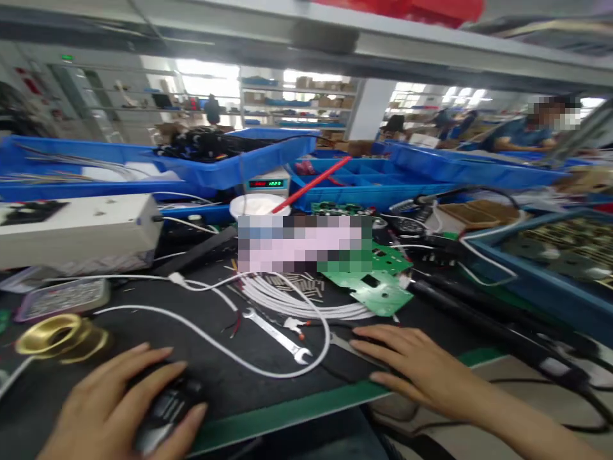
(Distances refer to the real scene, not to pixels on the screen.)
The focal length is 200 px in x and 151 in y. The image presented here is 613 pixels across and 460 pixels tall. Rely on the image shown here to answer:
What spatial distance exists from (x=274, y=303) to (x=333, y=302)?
3.96 inches

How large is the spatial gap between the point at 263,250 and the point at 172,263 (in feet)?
0.530

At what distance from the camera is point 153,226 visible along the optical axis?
30.1cm

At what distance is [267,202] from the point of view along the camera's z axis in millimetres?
476

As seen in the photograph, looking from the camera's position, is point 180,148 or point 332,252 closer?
point 332,252

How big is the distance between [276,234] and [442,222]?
17.12 inches

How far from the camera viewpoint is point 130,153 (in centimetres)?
52.0

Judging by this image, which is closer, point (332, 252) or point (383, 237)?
point (332, 252)

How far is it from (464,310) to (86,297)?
59.2cm

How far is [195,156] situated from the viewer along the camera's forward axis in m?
0.471

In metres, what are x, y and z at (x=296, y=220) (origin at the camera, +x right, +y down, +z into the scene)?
(-0.030, -0.034, 0.531)

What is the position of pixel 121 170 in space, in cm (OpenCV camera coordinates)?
(-53.7, -22.8, 50.9)

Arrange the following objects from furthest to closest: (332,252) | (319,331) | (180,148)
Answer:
1. (180,148)
2. (332,252)
3. (319,331)

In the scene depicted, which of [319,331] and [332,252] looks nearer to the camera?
[319,331]

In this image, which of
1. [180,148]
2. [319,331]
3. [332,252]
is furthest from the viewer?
[180,148]

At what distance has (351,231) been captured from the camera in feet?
1.218

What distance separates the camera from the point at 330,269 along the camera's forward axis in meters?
0.365

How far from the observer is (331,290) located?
14.32 inches

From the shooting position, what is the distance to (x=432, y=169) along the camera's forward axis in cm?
64.4

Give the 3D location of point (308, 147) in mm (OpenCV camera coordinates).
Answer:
(3, -325, 591)

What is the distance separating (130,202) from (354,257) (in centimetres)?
39.4

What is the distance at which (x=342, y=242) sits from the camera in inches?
14.35

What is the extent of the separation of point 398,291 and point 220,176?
439mm
